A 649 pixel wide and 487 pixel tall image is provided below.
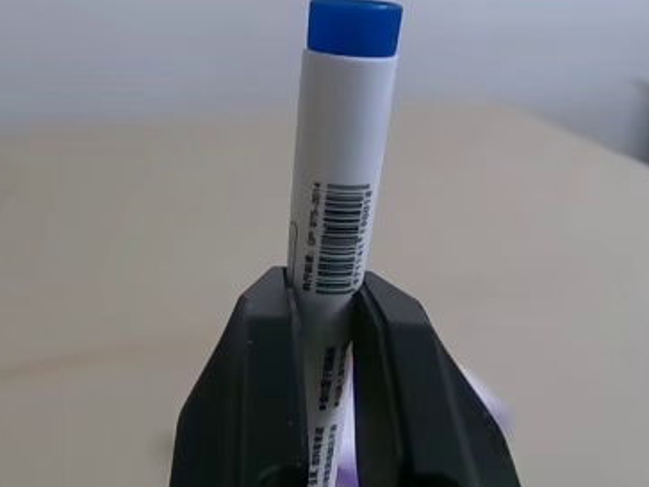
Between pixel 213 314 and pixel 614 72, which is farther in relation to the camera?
pixel 614 72

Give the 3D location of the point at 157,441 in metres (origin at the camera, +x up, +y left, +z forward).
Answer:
(-0.127, 0.107, 0.438)

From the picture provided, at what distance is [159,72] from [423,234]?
1.717 ft

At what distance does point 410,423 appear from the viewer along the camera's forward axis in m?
0.086

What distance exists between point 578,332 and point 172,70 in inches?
27.84

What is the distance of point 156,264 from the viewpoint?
2.076ft

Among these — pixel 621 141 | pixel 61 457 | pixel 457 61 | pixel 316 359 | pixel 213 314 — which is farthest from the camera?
pixel 621 141

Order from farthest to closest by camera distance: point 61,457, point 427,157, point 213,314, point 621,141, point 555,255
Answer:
point 621,141 > point 427,157 > point 555,255 > point 213,314 > point 61,457

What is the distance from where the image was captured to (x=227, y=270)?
63.5 centimetres

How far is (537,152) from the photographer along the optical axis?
955 millimetres

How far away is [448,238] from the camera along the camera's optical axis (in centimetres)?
71.7

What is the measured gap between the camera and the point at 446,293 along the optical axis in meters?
0.624

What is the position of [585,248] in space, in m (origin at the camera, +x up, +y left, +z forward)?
(-0.006, -0.255, 0.715)

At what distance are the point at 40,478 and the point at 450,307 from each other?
0.352 metres

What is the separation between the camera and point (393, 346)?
0.100m

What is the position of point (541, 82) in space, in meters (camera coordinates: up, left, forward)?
(0.308, -0.413, 1.399)

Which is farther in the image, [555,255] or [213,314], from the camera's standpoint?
[555,255]

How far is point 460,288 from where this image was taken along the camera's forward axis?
63.5cm

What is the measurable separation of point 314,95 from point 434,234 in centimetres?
62.6

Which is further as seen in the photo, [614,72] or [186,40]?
[614,72]

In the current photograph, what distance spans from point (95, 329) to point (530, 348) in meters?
0.342

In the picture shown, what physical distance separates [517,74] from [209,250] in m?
0.904

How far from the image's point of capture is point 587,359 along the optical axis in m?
0.556
